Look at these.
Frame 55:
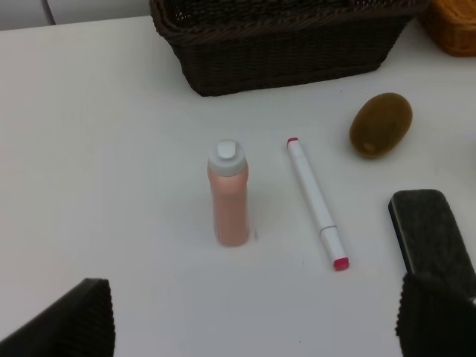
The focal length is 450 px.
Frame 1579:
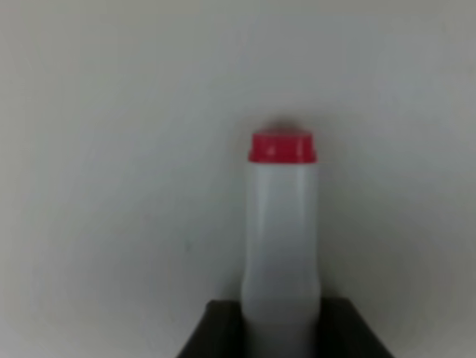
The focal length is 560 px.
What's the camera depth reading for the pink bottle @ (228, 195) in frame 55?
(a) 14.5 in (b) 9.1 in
a
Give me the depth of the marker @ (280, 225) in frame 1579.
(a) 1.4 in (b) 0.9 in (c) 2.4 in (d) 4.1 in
d
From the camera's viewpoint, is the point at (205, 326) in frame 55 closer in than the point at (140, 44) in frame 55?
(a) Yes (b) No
a
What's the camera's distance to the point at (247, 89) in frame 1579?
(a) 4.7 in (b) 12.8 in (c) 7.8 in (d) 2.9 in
a
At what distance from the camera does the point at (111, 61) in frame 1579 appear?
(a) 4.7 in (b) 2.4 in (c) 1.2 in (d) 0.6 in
a
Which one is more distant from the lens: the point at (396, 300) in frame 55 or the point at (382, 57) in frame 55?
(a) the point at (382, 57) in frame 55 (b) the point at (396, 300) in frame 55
a
